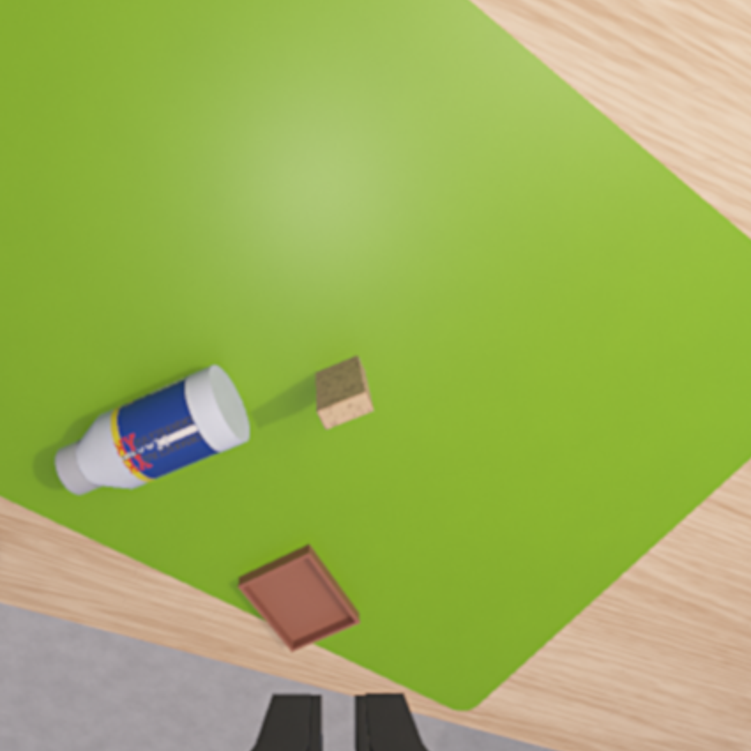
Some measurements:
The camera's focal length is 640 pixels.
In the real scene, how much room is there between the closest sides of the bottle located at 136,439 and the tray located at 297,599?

10 centimetres.

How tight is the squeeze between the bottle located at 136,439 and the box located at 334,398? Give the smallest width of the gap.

5 centimetres.

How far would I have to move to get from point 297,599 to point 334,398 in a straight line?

19 centimetres.

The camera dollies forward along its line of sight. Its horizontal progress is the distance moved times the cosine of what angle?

66 deg.

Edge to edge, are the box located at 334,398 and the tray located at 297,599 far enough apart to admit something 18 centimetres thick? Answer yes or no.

No.

